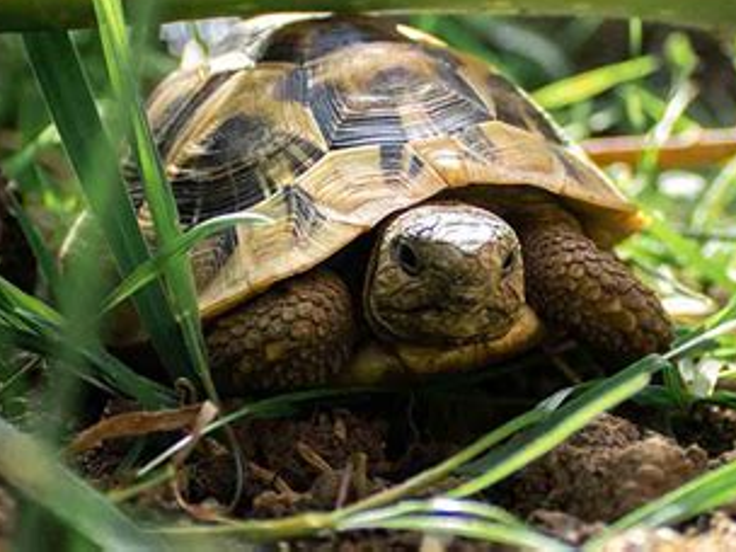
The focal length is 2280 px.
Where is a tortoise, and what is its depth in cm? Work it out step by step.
Location: (386, 209)
Edge pixels: (148, 117), (667, 315)
Apparent span = √((667 − 148)² + (315 − 117)²) = 555 px
True span ≈ 14.0 cm
Depth = focal length × true span / apparent span = 2280 × 14.0 / 555 = 57.5 cm
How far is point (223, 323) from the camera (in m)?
0.559
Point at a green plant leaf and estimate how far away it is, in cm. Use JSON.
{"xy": [95, 156], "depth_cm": 48.9}
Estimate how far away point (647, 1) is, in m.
0.570
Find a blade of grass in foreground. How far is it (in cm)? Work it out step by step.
Location: (470, 458)
Edge pixels: (170, 541), (664, 361)
Apparent span = √((664 − 170)² + (541 − 361)²) = 526 px
True span ≈ 11.1 cm
Depth = focal length × true span / apparent span = 2280 × 11.1 / 526 = 48.1 cm
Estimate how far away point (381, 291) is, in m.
0.559
